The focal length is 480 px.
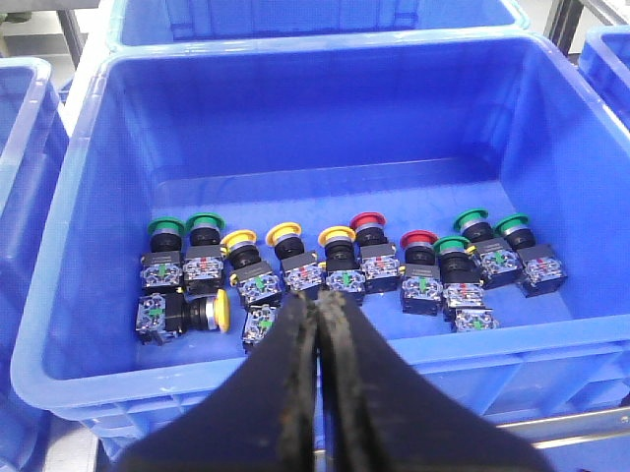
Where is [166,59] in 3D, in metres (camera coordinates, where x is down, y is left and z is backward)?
(-0.142, 0.135, -0.442)

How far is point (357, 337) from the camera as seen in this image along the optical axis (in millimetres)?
88

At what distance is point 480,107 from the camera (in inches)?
21.16

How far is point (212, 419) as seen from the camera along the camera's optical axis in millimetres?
62

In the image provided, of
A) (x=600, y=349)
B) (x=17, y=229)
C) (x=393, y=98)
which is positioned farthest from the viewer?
(x=393, y=98)

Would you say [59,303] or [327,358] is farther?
[59,303]

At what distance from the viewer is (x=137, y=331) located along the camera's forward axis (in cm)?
41.1

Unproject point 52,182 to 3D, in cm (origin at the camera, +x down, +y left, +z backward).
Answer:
(-2.7, 21.1, -39.3)

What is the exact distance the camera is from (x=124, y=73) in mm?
443

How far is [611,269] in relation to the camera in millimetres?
399

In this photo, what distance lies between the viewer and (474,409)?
0.350 meters

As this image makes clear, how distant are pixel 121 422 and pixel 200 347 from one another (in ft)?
0.466

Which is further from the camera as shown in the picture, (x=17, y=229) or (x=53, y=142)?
(x=53, y=142)

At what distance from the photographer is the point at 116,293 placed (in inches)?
15.13

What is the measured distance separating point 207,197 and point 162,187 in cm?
5.2

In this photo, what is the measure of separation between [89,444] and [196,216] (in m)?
0.211

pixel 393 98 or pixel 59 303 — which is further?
pixel 393 98

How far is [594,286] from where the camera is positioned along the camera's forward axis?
422mm

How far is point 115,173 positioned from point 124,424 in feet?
0.699

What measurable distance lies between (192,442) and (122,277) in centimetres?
37.6

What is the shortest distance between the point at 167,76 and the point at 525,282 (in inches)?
15.21

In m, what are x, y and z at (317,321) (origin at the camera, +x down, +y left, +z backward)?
(0.022, 0.000, -0.103)

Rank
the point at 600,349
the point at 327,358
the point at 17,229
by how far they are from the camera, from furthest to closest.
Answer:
the point at 17,229 > the point at 600,349 > the point at 327,358
